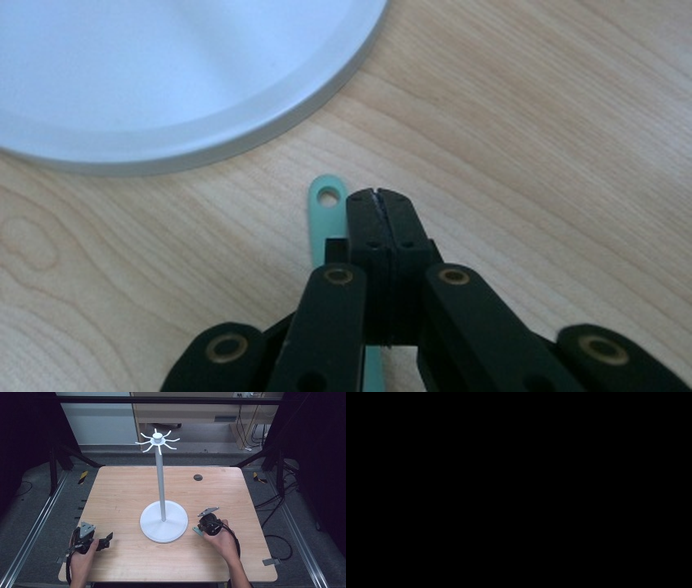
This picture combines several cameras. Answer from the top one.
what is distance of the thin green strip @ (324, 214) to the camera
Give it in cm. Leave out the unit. 12.7
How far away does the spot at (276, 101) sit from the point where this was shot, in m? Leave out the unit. 0.129
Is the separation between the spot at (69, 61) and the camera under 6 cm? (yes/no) no
